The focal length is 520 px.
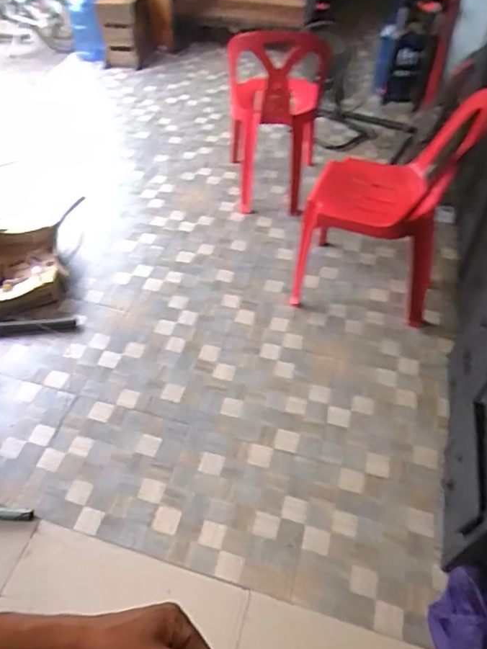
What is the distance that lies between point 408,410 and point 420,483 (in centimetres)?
24.0

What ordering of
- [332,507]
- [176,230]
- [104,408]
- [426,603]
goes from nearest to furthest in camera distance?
[426,603] < [332,507] < [104,408] < [176,230]

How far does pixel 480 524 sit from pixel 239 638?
0.619 m

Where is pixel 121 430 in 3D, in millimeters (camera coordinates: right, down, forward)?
(-382, 329, 1625)

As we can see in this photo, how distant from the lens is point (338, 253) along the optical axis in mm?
2188

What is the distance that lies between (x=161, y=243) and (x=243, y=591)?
141.8cm

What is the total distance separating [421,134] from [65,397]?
210.5cm

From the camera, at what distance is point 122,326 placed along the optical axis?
6.242 ft

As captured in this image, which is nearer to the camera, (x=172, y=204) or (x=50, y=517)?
(x=50, y=517)

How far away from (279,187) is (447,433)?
141.7 cm

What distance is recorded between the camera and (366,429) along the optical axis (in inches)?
64.59

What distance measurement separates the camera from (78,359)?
1.822 metres

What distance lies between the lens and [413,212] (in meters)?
1.647

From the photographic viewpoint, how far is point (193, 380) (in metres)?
1.757

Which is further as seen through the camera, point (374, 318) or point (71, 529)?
point (374, 318)

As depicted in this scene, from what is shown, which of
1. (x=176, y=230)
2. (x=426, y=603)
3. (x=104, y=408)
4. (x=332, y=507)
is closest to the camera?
(x=426, y=603)

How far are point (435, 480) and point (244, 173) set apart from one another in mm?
1567

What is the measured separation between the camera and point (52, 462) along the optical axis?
1553 mm

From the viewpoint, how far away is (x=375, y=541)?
1.412 metres

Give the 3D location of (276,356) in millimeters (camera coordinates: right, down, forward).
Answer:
(114, 108, 1817)

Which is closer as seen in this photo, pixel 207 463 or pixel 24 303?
pixel 207 463

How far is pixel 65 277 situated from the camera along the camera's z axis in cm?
203.7

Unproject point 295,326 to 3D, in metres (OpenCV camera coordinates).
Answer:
(0.186, 0.006, 1.919)
